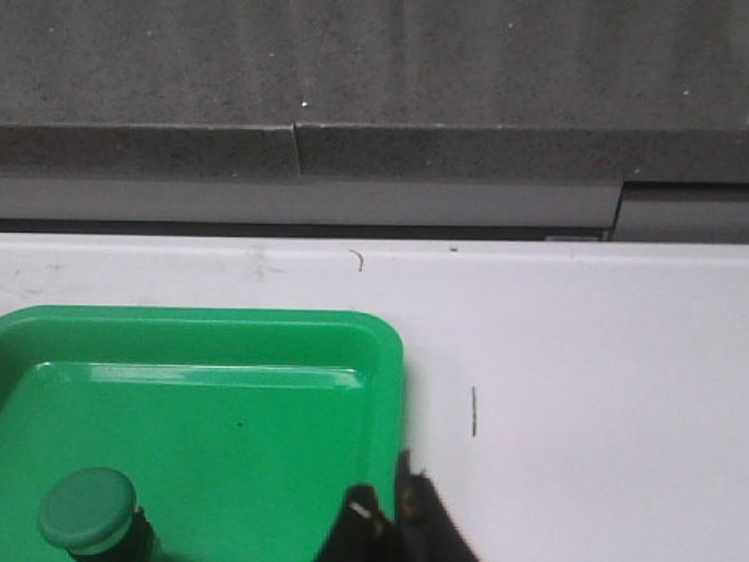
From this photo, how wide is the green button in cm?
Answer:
3.5 cm
